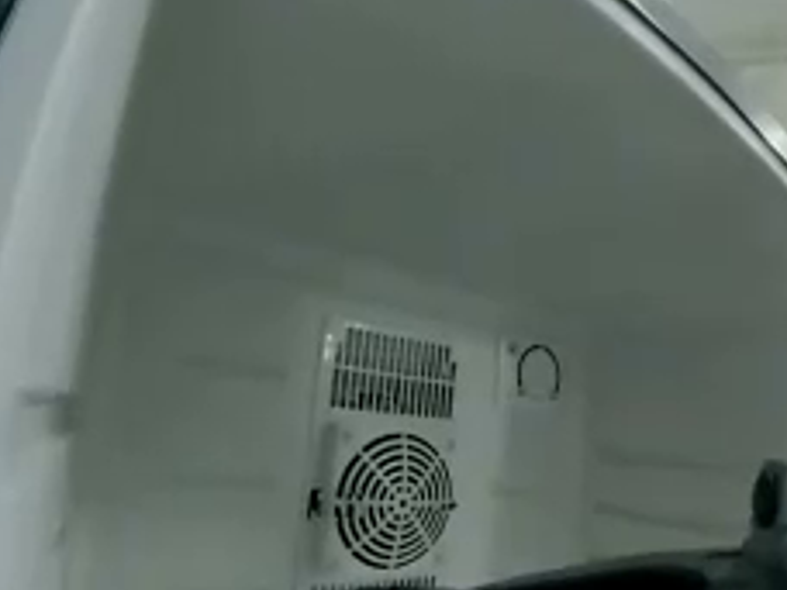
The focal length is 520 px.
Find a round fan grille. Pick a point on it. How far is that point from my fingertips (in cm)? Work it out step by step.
Where the fingertips would meet: at (418, 569), depth ≈ 11.0 cm
Round fan grille: at (395, 491), depth ≈ 29.7 cm
Ahead = object depth - fingertip depth = 29.7 - 11.0 = 18.7 cm
Right of the fingertips ≈ 0.0 cm
Down from the fingertips ≈ 4.1 cm
Total distance = √(ahead² + right² + down²) = √(18.7² + 0.0² + 4.1²) = 19.1 cm
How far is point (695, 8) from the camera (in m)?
4.827
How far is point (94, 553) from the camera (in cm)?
21.7
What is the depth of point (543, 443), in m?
0.372
